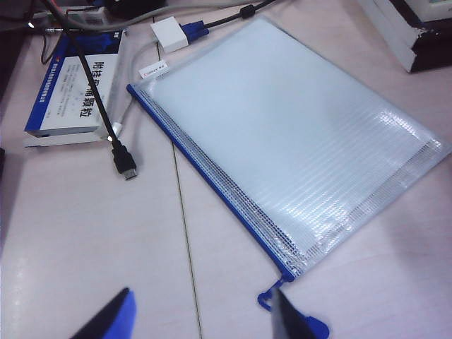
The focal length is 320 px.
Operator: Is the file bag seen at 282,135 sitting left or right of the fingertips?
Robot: Right
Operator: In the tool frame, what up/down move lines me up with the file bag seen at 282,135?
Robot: Down: 7.0 centimetres
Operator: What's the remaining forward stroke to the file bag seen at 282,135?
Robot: 29.3 centimetres
